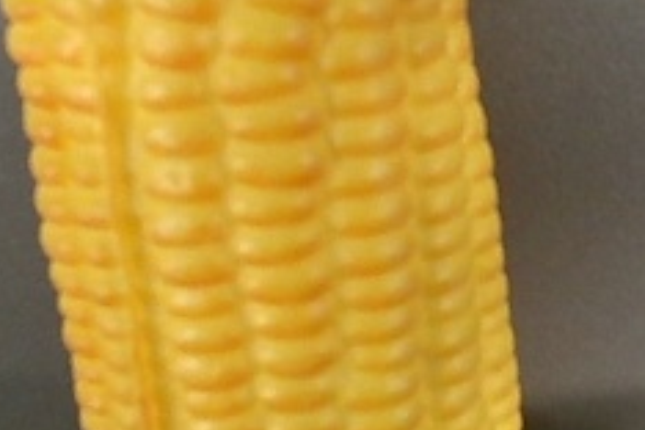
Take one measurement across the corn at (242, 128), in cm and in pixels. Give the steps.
True size ~ 4.3 cm
Endpoints: (32, 163), (478, 90)
Size in the image = sqrt((478 - 32)**2 + (163 - 90)**2) = 452 px
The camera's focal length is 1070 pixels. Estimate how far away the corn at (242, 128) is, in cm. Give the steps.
Distance from the camera = focal length * true size / size in the image = 1070 * 4.3 / 452 = 10.2 cm
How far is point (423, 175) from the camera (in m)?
0.101
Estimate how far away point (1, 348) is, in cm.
14.7
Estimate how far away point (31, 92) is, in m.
0.099
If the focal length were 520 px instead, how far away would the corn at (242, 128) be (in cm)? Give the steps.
Distance from the camera = focal length * true size / size in the image = 520 * 4.3 / 452 = 4.9 cm
